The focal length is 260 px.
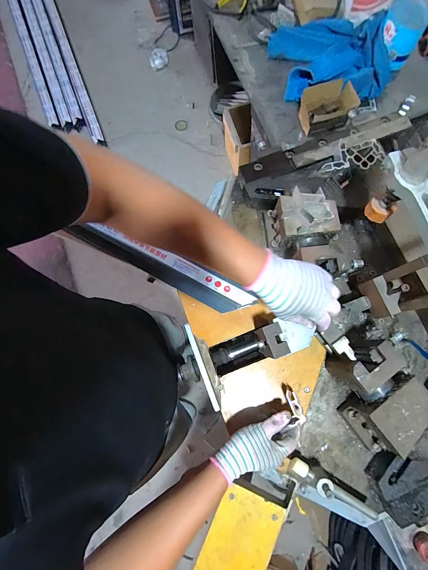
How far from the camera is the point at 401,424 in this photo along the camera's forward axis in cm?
40.0

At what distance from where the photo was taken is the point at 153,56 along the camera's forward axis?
1.950 meters

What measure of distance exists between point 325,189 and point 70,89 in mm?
2093

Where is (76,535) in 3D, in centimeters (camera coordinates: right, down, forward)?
(-10.2, 18.9, 19.4)

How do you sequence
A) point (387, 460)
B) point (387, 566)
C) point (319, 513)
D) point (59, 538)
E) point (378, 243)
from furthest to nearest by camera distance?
1. point (319, 513)
2. point (387, 566)
3. point (378, 243)
4. point (387, 460)
5. point (59, 538)

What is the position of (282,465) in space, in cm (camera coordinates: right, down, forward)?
(13.1, 34.5, 47.4)

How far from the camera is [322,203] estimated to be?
47.3 cm

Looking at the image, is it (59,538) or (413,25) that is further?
(413,25)

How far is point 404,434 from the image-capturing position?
0.395 metres

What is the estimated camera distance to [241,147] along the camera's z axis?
1375 millimetres

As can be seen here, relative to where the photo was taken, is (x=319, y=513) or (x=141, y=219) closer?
(x=141, y=219)

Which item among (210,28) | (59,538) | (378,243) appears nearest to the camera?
(59,538)

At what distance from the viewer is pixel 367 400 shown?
435 mm

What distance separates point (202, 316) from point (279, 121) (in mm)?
677

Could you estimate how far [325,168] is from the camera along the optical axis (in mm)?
537

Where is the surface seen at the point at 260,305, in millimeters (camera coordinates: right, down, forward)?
(101, 46, 545)

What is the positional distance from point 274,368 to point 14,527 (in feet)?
1.444

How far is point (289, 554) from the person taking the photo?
1139 millimetres

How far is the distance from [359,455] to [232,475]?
26.3cm

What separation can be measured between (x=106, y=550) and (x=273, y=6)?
4.704ft

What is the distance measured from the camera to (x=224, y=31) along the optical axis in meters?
0.898

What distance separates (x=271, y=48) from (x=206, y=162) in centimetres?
89.8

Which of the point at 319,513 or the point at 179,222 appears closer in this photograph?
the point at 179,222
